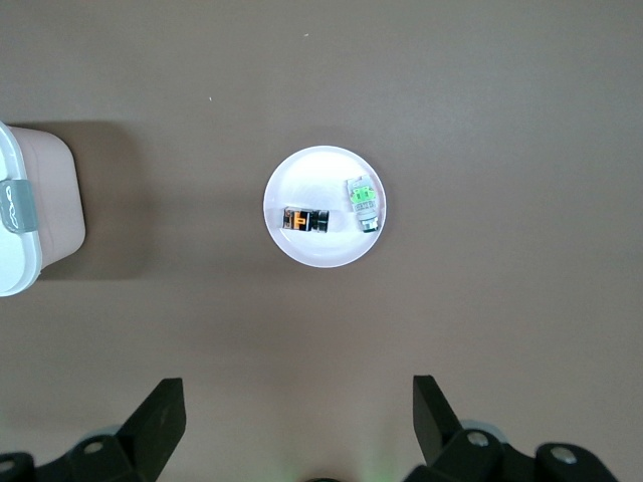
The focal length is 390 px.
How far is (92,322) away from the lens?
67.6 centimetres

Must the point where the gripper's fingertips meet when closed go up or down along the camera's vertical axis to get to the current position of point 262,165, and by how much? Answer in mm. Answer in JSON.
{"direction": "up", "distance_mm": 178}

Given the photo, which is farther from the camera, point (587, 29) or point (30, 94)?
point (30, 94)

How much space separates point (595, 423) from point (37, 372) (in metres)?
0.99

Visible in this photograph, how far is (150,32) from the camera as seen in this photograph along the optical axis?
0.56 m

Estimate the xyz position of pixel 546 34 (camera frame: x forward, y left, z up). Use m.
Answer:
(0.527, -0.304, 0.285)

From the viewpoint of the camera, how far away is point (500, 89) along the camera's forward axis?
546 millimetres

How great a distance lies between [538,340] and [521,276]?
0.12m

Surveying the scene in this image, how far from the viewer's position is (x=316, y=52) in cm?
55.2

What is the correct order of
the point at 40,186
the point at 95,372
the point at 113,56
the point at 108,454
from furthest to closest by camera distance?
the point at 95,372 > the point at 113,56 > the point at 40,186 > the point at 108,454

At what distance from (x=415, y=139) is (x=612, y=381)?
0.51 metres

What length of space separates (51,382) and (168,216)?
40.1 centimetres

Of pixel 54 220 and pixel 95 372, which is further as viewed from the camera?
pixel 95 372

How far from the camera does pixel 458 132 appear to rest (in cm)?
56.3

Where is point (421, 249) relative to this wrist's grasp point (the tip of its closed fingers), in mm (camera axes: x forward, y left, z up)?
(442, -162, 49)

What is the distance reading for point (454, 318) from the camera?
0.63 m

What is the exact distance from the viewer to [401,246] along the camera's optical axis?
607 millimetres

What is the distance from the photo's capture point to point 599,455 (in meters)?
0.66

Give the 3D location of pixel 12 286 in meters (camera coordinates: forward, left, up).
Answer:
(0.498, 0.403, -0.057)

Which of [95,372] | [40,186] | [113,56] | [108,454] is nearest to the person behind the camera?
[108,454]

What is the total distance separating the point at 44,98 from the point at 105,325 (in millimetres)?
379

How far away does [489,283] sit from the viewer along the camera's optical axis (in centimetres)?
61.0

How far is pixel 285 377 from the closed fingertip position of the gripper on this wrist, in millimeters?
540

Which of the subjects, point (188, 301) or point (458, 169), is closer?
point (458, 169)

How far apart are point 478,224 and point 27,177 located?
2.033 ft

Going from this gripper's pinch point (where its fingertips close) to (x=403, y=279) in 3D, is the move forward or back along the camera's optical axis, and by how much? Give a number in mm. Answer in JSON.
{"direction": "forward", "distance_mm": 455}

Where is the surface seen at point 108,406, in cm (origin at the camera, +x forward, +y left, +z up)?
(71.3, 40.0, -30.3)
